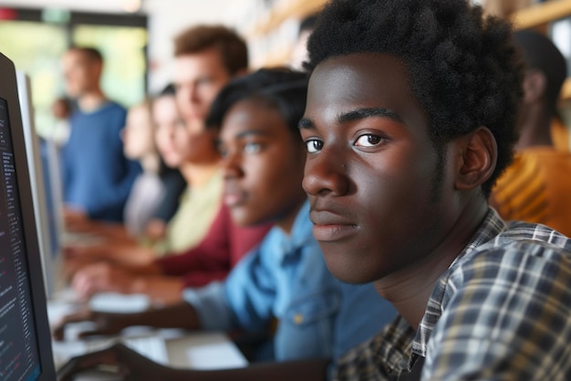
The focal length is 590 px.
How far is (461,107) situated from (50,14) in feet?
12.5

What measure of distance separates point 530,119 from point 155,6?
13.8ft

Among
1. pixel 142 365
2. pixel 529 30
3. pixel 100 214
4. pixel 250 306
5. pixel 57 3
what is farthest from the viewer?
pixel 57 3

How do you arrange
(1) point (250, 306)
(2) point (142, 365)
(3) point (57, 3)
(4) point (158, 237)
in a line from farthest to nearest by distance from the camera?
(3) point (57, 3), (4) point (158, 237), (1) point (250, 306), (2) point (142, 365)

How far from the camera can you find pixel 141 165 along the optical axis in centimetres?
356

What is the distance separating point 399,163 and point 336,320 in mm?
560

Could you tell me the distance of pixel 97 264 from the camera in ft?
6.82

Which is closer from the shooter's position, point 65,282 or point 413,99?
point 413,99

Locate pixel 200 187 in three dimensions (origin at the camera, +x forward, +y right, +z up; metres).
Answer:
(2.28, -0.33, 0.01)

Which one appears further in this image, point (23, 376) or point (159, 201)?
point (159, 201)

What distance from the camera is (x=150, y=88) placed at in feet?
13.9

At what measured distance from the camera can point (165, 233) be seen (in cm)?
265

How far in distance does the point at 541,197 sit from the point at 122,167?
2.81 meters

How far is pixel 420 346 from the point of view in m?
0.59

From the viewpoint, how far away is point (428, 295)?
0.66 meters

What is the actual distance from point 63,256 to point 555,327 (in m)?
1.98

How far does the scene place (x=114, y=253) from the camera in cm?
231

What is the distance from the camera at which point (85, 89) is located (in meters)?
3.85

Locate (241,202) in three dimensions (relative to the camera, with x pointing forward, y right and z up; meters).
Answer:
(1.28, -0.10, -0.03)

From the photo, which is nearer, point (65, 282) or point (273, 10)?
point (65, 282)

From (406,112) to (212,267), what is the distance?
1.47 metres

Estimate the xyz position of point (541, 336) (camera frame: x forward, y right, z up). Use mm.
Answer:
(418, 180, -103)

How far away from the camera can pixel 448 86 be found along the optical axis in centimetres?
62
